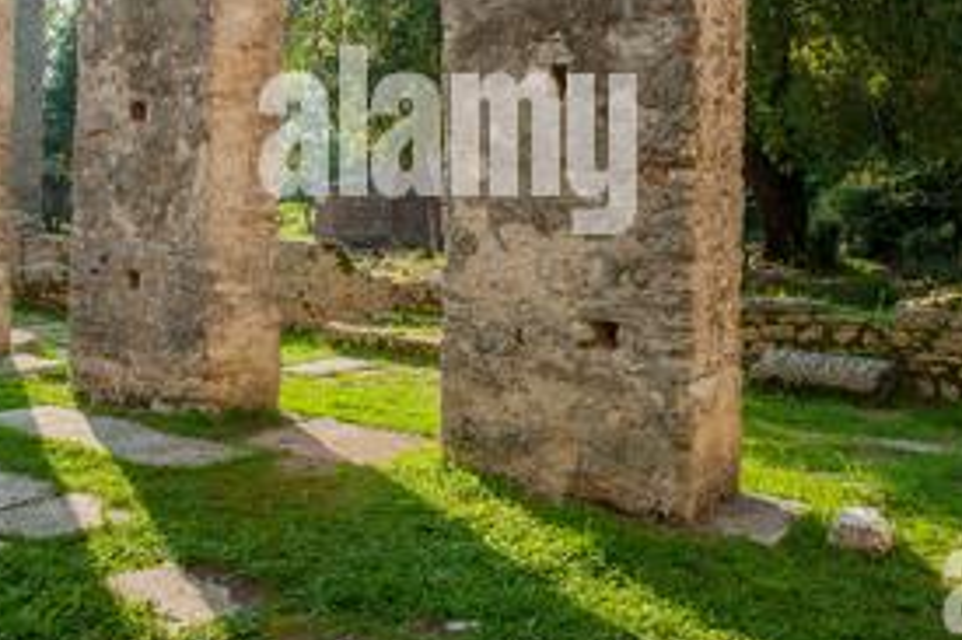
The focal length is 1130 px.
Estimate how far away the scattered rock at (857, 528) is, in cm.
490.2
